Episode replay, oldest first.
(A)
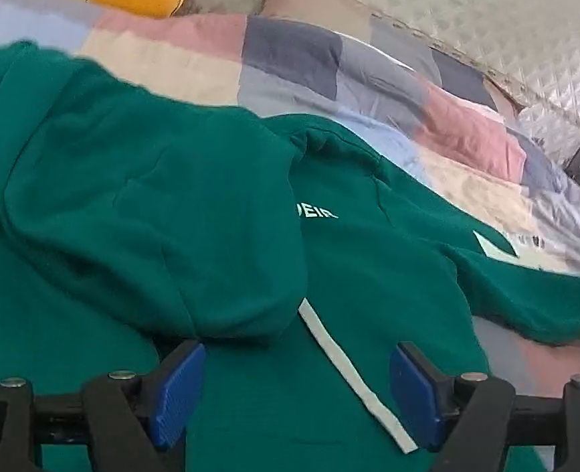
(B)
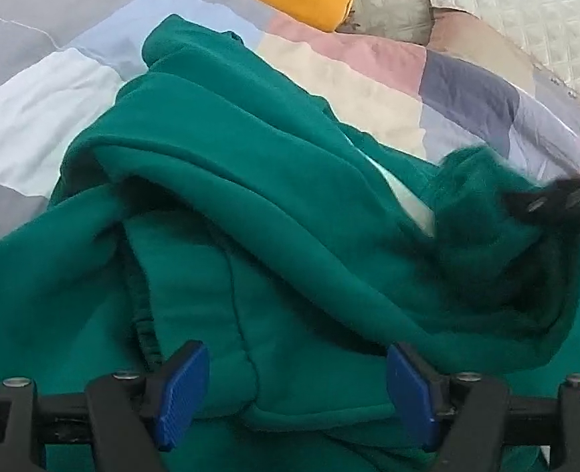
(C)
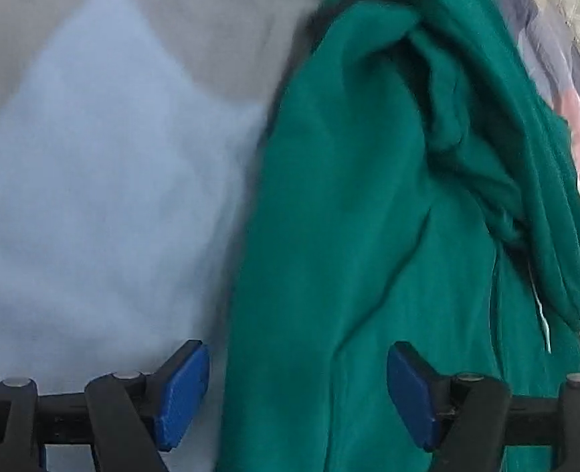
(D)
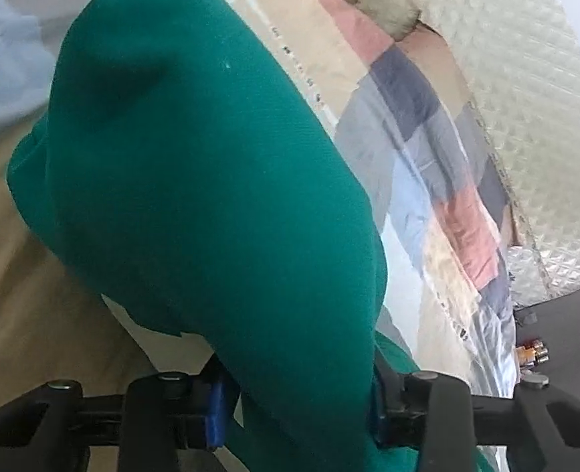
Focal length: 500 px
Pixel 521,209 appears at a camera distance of 141.8 cm.
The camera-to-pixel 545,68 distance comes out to 119.4 cm.
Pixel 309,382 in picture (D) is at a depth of 10.2 cm.
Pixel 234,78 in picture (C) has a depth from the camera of 25.0 cm.
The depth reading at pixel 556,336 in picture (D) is 168.6 cm.
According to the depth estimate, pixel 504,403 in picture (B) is 8.8 cm from the camera.
